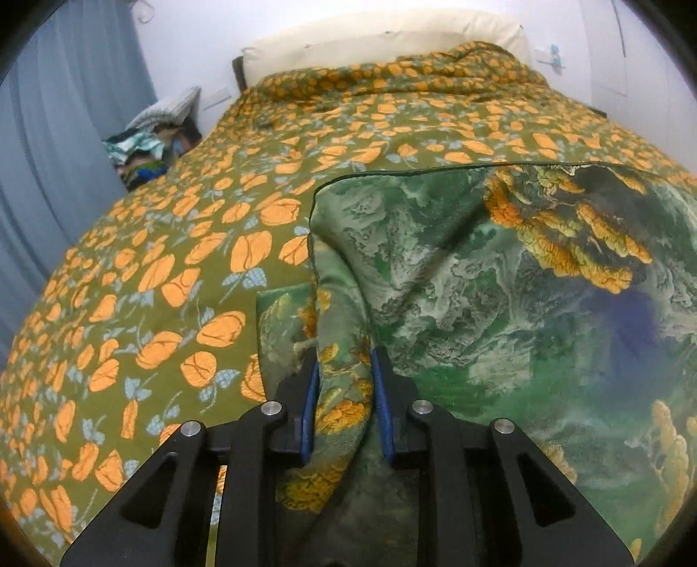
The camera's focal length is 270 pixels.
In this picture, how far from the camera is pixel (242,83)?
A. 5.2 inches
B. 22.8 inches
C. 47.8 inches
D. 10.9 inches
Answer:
C
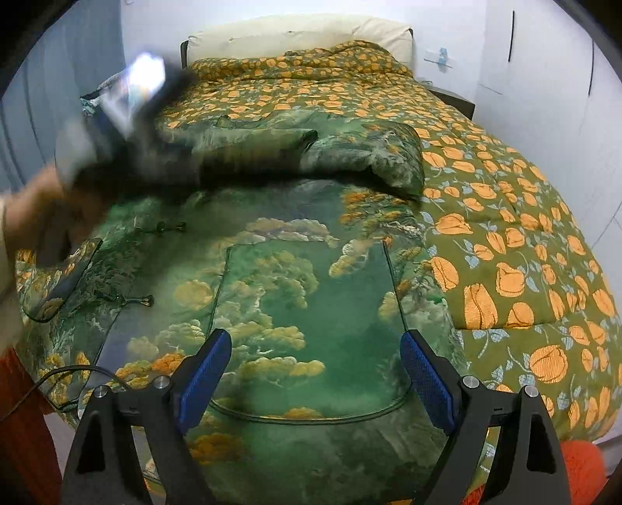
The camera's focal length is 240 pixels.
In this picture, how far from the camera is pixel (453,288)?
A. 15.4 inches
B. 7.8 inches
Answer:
B
